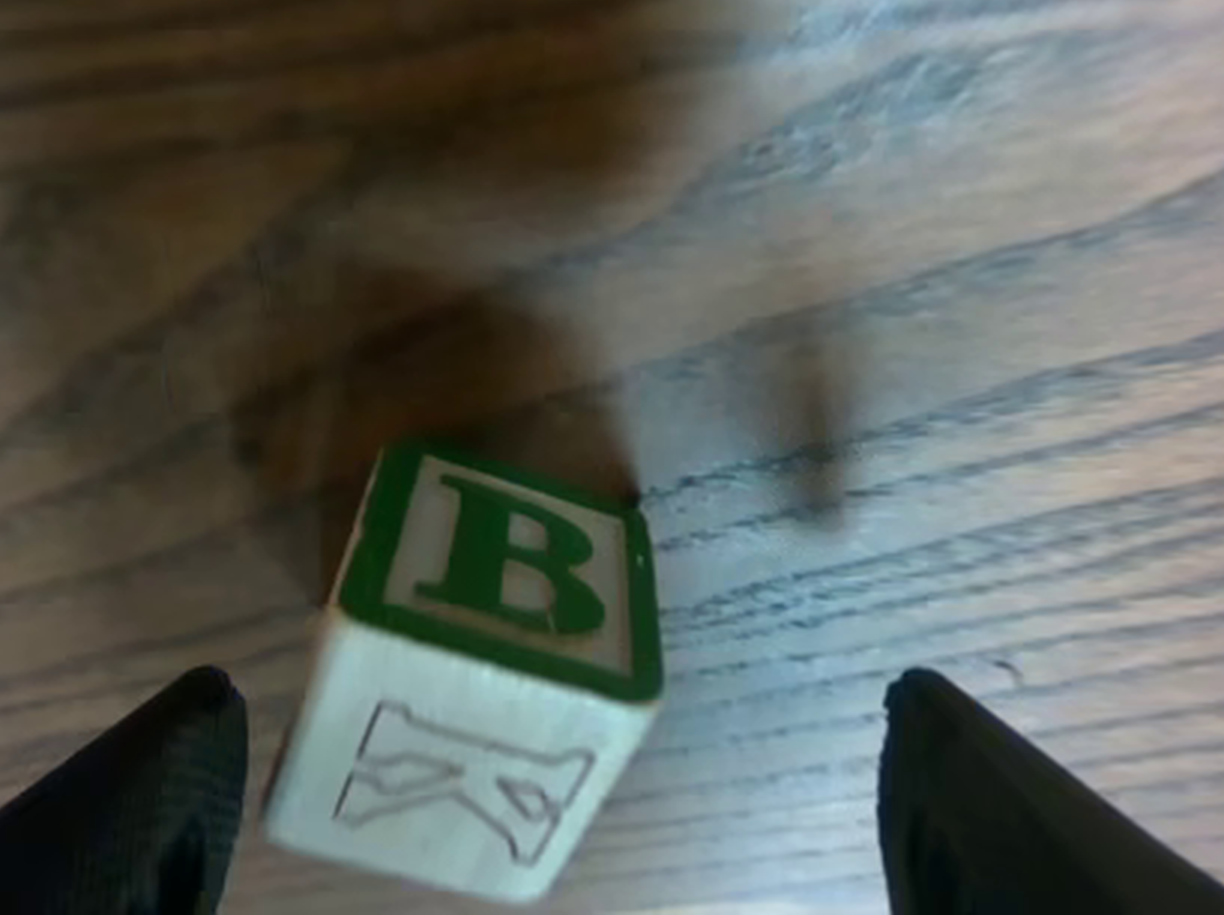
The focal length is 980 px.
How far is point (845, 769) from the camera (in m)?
0.127
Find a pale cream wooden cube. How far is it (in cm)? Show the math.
Pixel: (489, 677)
Edge pixels: (324, 633), (644, 735)
Span in the image = √((644 - 324)² + (735 - 633)²) = 336 px
Physical span ≈ 2.8 cm
Depth = focal length × physical span / span in the image = 980 × 2.8 / 336 = 8.2 cm
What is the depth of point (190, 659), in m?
0.122
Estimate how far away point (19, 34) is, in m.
0.087
